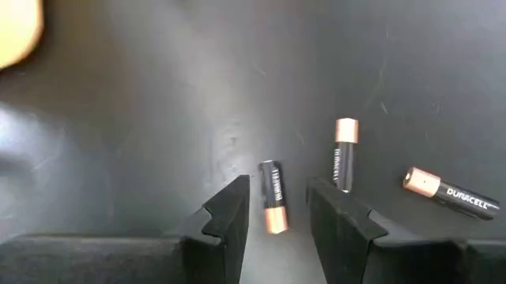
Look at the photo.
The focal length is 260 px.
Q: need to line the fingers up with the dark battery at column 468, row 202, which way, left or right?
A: right
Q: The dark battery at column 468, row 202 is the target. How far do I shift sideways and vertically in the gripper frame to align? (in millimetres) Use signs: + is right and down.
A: (115, 28)
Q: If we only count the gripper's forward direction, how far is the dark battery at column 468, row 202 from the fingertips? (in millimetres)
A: 33
